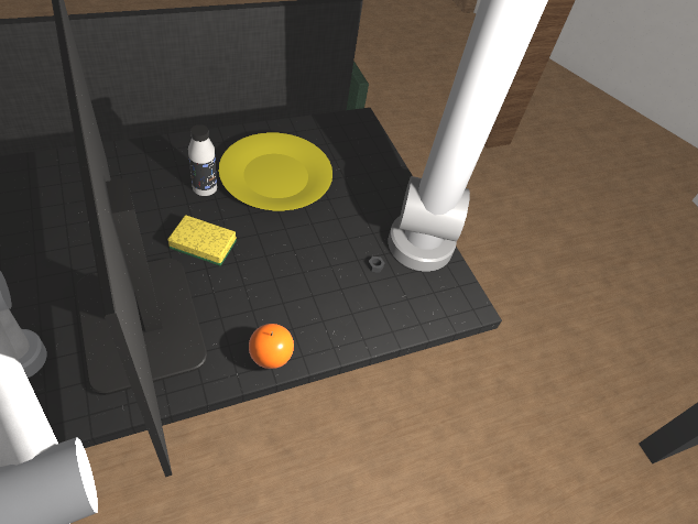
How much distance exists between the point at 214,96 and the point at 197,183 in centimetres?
35.4

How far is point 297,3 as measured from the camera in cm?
122.0

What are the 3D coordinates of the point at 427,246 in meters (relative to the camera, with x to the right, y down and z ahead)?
(0.141, -0.029, 1.016)

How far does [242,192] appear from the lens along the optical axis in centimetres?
108.3

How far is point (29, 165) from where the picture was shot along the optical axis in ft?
3.510

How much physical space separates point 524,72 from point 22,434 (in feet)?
7.874

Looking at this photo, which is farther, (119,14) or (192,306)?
(119,14)

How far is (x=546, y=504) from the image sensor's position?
5.538 ft

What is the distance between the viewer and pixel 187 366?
0.850 m

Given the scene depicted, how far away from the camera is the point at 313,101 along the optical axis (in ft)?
4.708

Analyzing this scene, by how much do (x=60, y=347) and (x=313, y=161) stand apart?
1.913ft

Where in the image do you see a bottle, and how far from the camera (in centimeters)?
(202, 162), 101.5 centimeters

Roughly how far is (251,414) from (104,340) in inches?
37.48

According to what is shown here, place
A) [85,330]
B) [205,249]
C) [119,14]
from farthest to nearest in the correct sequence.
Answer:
[119,14] → [205,249] → [85,330]

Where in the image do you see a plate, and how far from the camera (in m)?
(275, 171), 1.142 m

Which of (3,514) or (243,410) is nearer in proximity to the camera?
(3,514)

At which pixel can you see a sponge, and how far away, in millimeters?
(202, 240), 981 millimeters

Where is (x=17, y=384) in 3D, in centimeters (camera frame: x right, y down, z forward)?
(-23.8, 8.8, 40.6)

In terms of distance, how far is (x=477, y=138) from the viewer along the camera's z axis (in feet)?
2.623

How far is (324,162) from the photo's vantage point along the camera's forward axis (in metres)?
1.157
